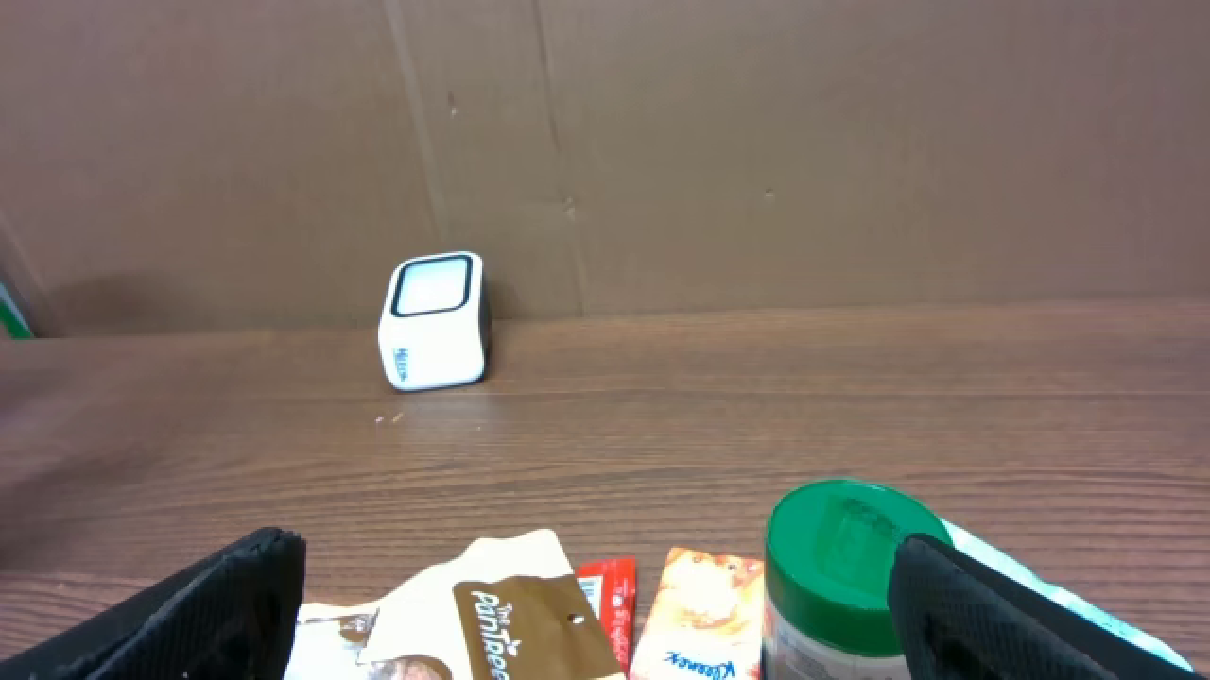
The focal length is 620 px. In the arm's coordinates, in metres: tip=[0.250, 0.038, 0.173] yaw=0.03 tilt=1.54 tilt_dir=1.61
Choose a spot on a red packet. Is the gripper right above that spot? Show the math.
Red packet: at (607, 577)
Where the gripper would land: below the picture
Gap right in the picture ≈ -0.019 m
Gap up in the picture ≈ 0.162 m
Picture right, in the arm's axes = (cos(yaw), sin(yaw)) = (cos(0.03), sin(0.03)) = (1.000, 0.030)
Picture up, in the arm's axes = (-sin(yaw), cos(yaw)) = (-0.030, 1.000)
Move = gap right · picture right + gap up · picture up = -0.019 · (1.000, 0.030) + 0.162 · (-0.030, 1.000) = (-0.024, 0.161) m
New position = tip + move = (0.250, 0.038) + (-0.024, 0.161) = (0.226, 0.199) m
Length of the move = √((-0.024)² + 0.161²) = 0.163 m
Lined up (within 0.02 m)? 0.163 ≥ 0.02, so no
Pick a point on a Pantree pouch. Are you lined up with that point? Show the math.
Pantree pouch: at (488, 620)
Where the gripper would land: below the picture
Gap right in the picture ≈ -0.073 m
Gap up in the picture ≈ 0.126 m
Picture right, in the arm's axes = (cos(yaw), sin(yaw)) = (cos(0.03), sin(0.03)) = (1.000, 0.030)
Picture up, in the arm's axes = (-sin(yaw), cos(yaw)) = (-0.030, 1.000)
Move = gap right · picture right + gap up · picture up = -0.073 · (1.000, 0.030) + 0.126 · (-0.030, 1.000) = (-0.077, 0.124) m
New position = tip + move = (0.250, 0.038) + (-0.077, 0.124) = (0.173, 0.162) m
Length of the move = √((-0.077)² + 0.124²) = 0.146 m
Lined up (within 0.02 m)? 0.146 ≥ 0.02, so no
